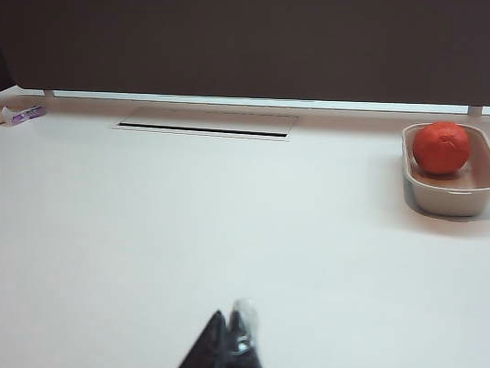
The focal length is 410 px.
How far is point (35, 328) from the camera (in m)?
0.413
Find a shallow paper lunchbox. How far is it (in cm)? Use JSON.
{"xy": [462, 192], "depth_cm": 47.3}
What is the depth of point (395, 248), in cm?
46.8
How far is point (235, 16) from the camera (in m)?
0.783
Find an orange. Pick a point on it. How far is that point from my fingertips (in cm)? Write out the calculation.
Where the fingertips would meet: at (230, 318), depth ≈ 9.6 cm
Orange: at (442, 142), depth ≈ 54.8 cm
Forward = object depth - fingertip depth = 54.8 - 9.6 = 45.2 cm
Right of the fingertips ≈ 23.8 cm
Down from the fingertips ≈ -5.6 cm
Straight-line distance = √(forward² + right² + down²) = √(45.2² + 23.8² + (-5.6)²) = 51.4 cm
